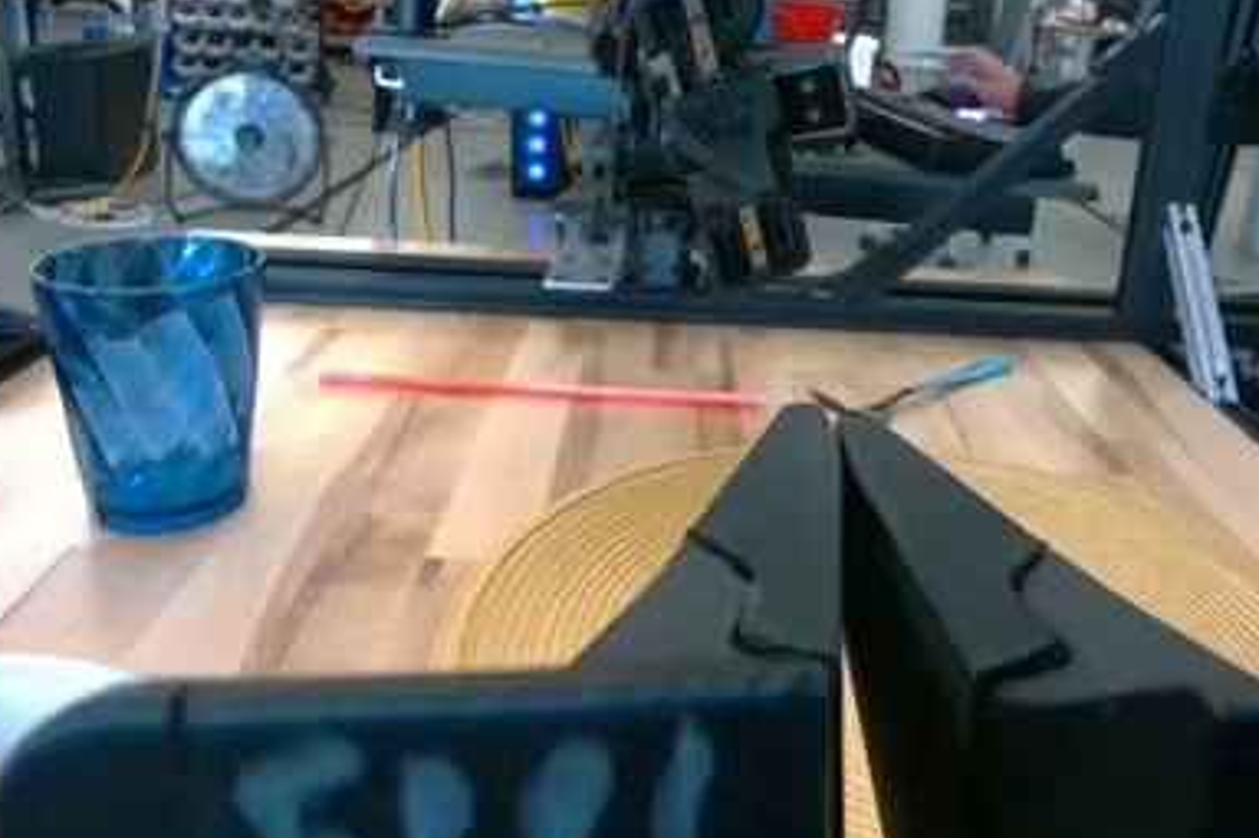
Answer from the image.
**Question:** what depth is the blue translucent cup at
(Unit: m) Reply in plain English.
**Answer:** That's 0.373 metres.

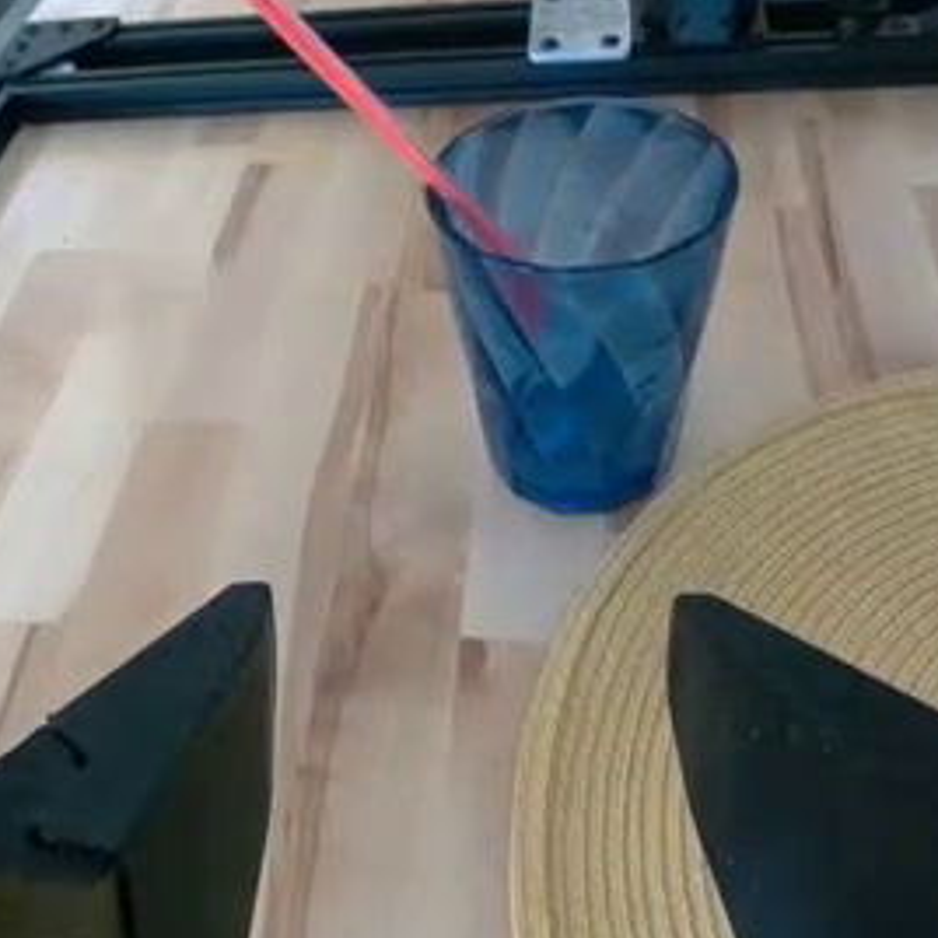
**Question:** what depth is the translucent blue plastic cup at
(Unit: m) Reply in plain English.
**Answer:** That's 0.356 metres.

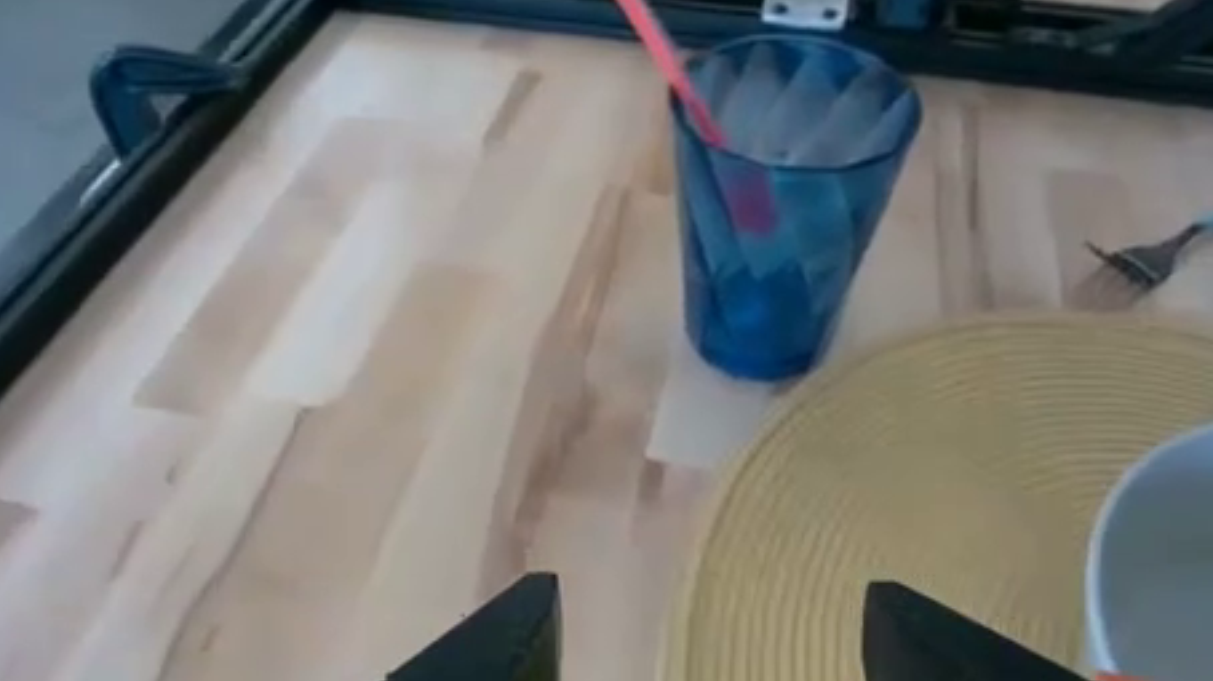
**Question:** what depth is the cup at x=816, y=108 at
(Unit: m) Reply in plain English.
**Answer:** That's 0.333 metres.

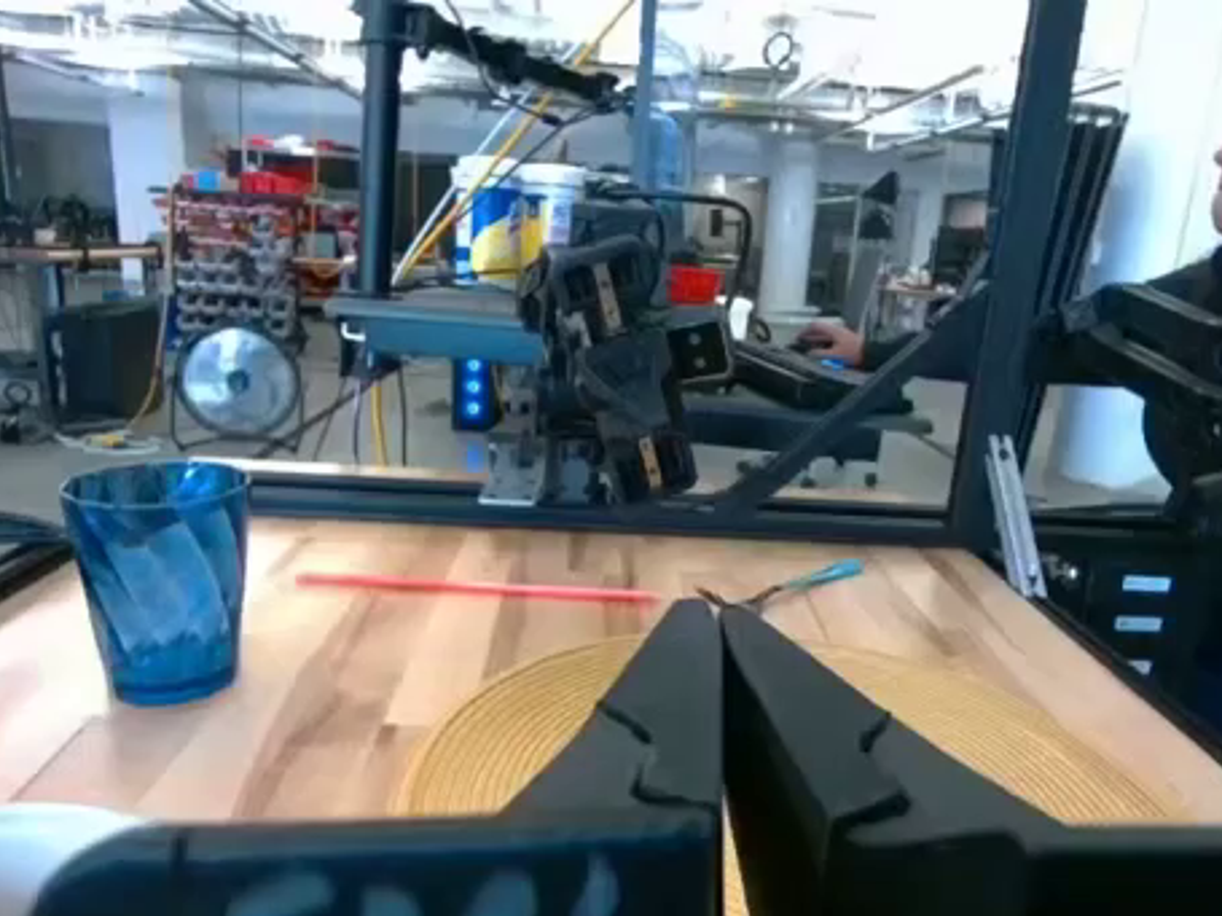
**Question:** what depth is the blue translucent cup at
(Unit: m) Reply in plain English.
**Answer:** That's 0.371 metres.

